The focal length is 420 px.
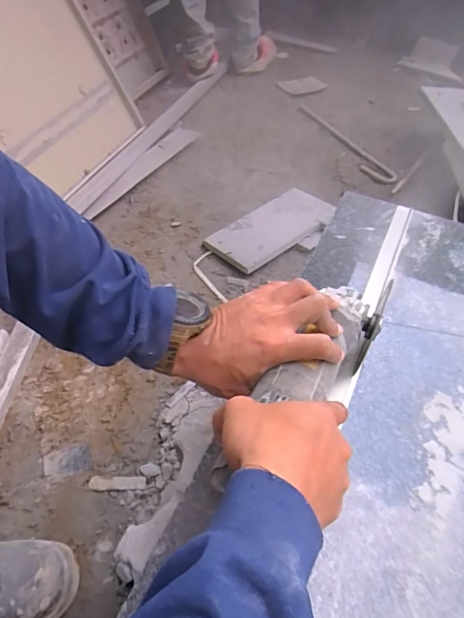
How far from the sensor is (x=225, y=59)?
1.460 metres

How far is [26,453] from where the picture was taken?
61.7cm

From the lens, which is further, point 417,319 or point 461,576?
point 417,319

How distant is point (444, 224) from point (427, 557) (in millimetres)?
453

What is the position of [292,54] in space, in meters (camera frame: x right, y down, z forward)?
(0.226, -0.959, 1.591)

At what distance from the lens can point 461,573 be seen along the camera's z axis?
0.336 meters

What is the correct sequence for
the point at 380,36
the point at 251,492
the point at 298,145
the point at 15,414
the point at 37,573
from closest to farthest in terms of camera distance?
1. the point at 251,492
2. the point at 37,573
3. the point at 15,414
4. the point at 298,145
5. the point at 380,36

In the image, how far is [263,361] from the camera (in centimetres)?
34.2

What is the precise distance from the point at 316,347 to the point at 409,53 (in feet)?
5.544

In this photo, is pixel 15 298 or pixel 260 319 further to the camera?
pixel 260 319

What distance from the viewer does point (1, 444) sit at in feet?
2.037

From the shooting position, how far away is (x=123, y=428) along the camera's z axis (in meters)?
0.634

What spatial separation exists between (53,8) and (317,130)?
2.439 feet

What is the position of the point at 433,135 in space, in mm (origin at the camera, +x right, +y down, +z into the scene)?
(545, -469, 1144)

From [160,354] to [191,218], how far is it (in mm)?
688

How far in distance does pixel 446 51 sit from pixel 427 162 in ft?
2.654

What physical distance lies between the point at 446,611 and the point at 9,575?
43.9 cm

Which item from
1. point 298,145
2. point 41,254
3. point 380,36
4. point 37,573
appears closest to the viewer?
point 41,254

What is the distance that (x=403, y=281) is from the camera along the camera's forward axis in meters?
0.545

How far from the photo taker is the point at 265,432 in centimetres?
24.2

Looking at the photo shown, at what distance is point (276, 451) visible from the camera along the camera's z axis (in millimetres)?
228

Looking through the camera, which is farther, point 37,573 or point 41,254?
point 37,573

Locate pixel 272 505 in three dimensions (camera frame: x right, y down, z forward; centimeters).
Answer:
(1.9, 9.3, 20.0)
